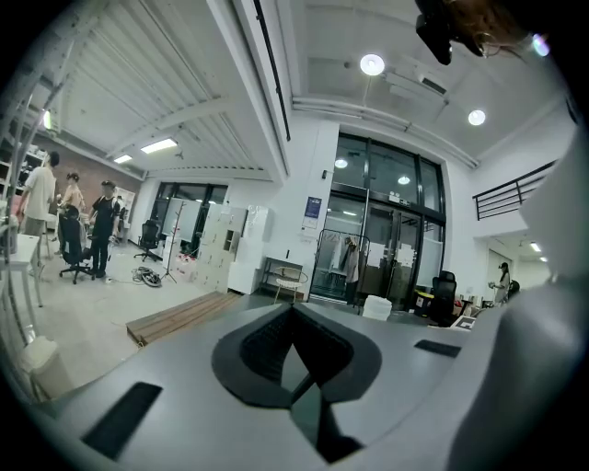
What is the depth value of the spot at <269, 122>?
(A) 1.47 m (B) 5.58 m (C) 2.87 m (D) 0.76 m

A

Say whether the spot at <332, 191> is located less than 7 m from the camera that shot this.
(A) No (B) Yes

B

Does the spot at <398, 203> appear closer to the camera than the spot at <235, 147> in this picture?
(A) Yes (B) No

B

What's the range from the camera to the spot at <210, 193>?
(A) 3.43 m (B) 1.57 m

A

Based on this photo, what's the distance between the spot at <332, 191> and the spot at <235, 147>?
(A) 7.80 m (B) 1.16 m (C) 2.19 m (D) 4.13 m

C

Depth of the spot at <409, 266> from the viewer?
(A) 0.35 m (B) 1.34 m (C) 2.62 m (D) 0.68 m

C

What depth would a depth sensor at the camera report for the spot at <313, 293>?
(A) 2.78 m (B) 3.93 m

A

